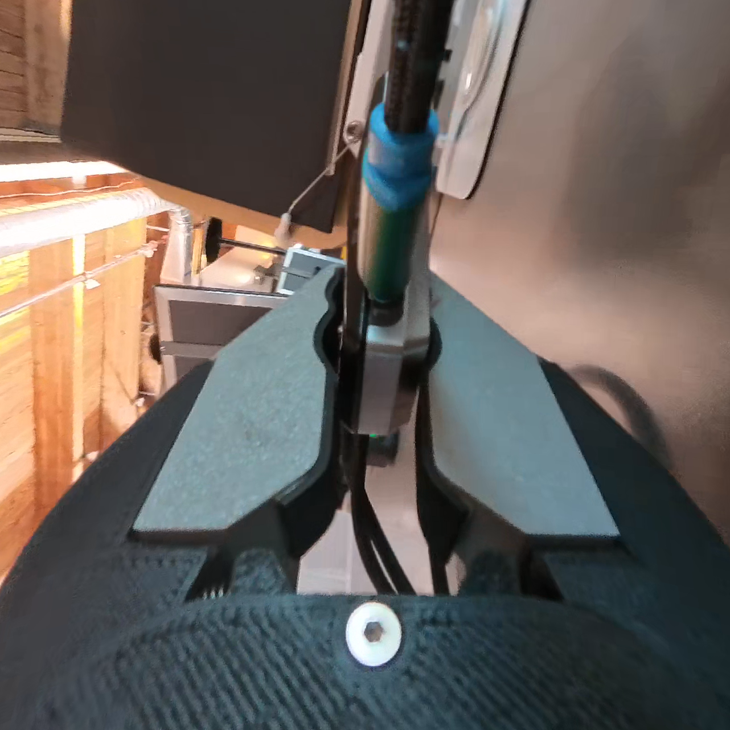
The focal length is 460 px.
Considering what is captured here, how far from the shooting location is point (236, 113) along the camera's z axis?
30.0 centimetres

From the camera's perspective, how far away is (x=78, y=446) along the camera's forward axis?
4.826 metres

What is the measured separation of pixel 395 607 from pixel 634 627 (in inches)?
1.12

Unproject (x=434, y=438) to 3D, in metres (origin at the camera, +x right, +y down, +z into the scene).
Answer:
(0.012, 0.012, 0.079)

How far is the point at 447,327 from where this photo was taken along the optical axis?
104 millimetres

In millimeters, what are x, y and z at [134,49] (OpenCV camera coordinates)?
(-193, -267, 364)

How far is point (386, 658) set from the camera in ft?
0.174

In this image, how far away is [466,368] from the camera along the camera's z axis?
93 mm

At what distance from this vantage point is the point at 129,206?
12.502 ft

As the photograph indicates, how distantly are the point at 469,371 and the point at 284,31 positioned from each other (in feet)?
0.923

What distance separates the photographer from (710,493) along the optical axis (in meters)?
0.101

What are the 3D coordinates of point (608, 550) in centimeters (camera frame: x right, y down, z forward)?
(3.3, 2.4, 6.4)

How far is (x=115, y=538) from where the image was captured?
6.7 centimetres

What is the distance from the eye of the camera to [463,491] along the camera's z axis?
71 millimetres

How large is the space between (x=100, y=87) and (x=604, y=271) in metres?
0.486

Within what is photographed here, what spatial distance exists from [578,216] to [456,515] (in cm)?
14.6
